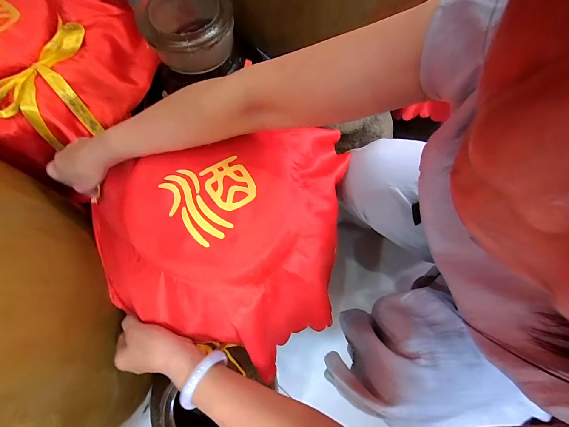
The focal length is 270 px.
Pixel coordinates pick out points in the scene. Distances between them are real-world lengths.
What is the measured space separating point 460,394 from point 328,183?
28.3 cm

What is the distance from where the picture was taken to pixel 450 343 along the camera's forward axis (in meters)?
0.328

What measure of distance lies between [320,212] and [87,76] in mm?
414

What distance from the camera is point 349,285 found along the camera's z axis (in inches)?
27.60

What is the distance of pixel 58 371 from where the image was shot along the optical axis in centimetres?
26.8

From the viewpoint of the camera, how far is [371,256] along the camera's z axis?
71.2 centimetres

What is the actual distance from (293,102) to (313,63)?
1.51 inches

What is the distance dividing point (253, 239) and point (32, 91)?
38.3 cm

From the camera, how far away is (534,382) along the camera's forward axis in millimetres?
177

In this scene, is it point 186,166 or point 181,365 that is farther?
point 186,166

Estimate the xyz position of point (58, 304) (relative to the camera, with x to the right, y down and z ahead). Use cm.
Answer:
(-23.6, 9.5, 28.3)

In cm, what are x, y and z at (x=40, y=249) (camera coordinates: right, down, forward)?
(-26.7, 4.0, 29.5)

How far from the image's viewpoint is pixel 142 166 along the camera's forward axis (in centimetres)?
34.0

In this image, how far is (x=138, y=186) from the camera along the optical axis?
331mm

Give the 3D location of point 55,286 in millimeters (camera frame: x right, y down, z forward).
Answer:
(-241, 76, 284)

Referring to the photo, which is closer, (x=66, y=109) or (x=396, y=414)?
(x=396, y=414)

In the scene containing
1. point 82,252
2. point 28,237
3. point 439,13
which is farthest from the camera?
point 82,252

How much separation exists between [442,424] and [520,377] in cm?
14.5

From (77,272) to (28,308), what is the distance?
0.079 metres

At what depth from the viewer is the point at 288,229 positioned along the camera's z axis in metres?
0.325

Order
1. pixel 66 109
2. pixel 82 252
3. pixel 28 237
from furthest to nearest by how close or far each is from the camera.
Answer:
pixel 66 109 > pixel 82 252 > pixel 28 237

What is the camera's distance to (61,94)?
40.5cm
